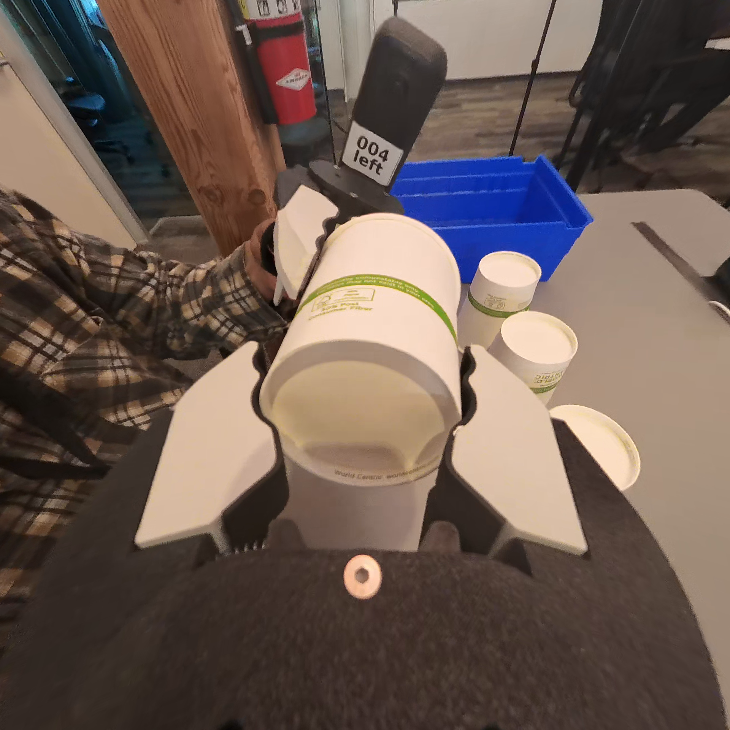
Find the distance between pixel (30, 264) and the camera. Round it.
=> 28 centimeters
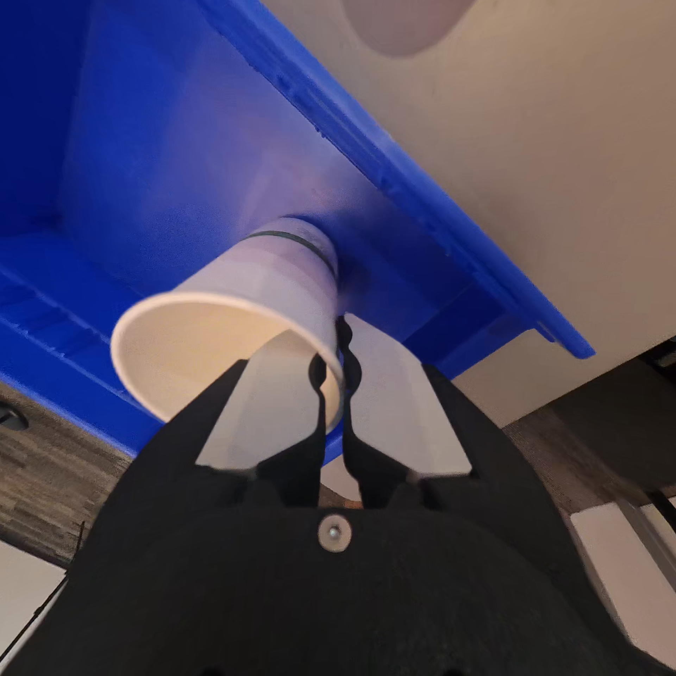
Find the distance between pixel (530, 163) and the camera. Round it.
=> 15 centimeters
